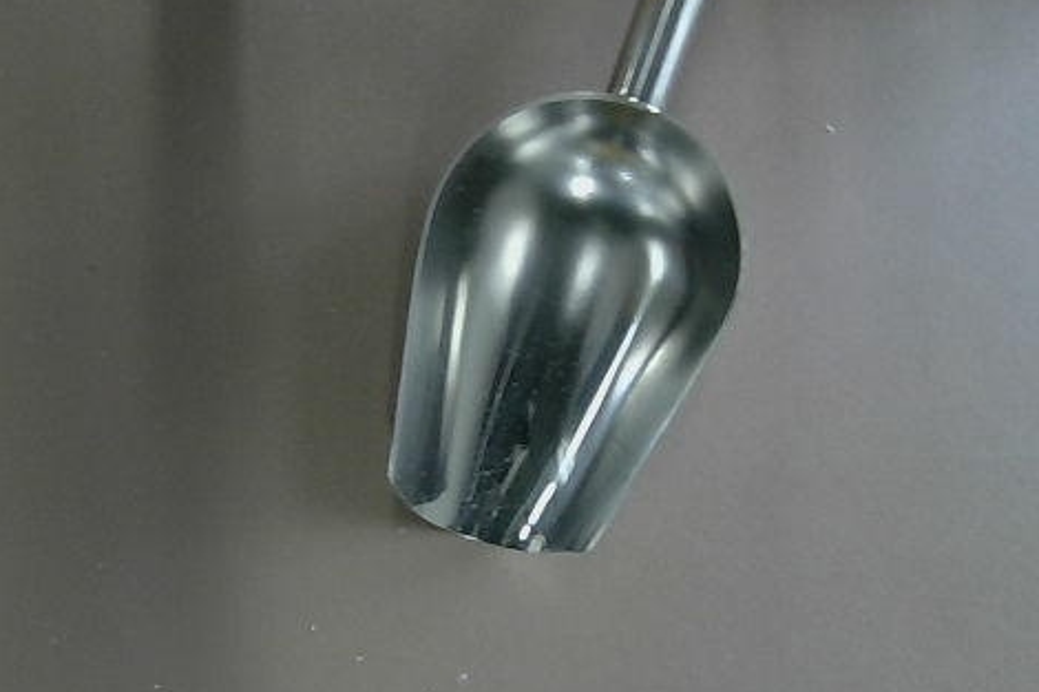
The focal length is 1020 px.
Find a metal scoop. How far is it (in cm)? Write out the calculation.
Location: (578, 255)
Edge pixels: (454, 165), (738, 236)
Size in pixels = sqrt((738 - 454)**2 + (236 - 165)**2) = 293 px
Actual size ~ 8.7 cm
Distance = focal length * actual size / size in pixels = 1020 * 8.7 / 293 = 30.3 cm
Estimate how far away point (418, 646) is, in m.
0.344
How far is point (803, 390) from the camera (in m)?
0.354
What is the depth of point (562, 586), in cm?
34.8
